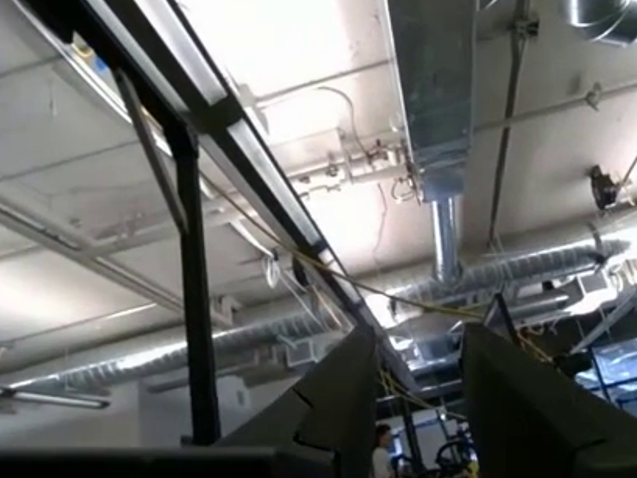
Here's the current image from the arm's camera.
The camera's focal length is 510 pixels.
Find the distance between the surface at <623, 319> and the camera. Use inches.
Approximately 190.8 in
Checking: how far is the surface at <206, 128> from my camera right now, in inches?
Approximately 62.7 in
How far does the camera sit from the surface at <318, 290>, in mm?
Approximately 4175 mm
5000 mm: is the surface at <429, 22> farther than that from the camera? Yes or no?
No
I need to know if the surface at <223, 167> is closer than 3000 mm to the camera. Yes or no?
Yes
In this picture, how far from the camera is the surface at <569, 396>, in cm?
Approximately 6.8 cm
